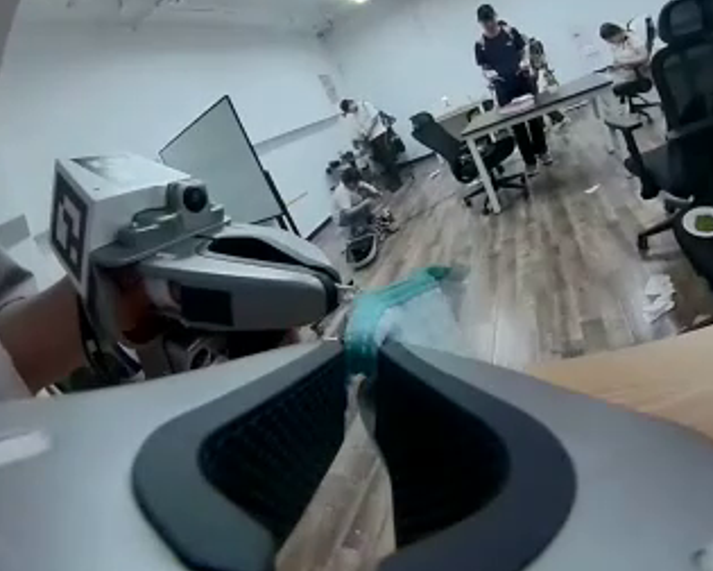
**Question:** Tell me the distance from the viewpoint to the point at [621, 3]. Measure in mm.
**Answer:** It's 3084 millimetres away.

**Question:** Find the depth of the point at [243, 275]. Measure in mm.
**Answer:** Approximately 168 millimetres.

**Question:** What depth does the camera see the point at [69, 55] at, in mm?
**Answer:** It's roughly 2016 millimetres from the lens.

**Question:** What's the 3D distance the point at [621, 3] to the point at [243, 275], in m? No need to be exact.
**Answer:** 6.36 metres

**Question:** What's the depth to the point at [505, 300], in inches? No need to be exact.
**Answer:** It's roughly 74 inches from the lens.

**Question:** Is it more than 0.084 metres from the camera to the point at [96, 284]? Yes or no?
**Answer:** Yes.

